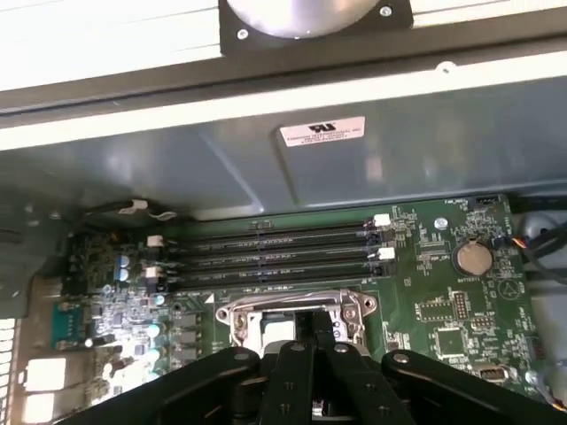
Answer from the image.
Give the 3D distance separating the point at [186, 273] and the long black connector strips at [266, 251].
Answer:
around 0.056 m
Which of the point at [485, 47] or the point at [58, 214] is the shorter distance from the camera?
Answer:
the point at [485, 47]
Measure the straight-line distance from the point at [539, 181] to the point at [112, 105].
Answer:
around 0.234 m
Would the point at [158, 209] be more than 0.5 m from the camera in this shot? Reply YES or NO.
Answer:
NO
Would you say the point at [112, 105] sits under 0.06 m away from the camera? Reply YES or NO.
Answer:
NO
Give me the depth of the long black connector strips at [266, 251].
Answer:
around 0.230 m
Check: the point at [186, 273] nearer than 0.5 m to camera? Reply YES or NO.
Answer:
YES
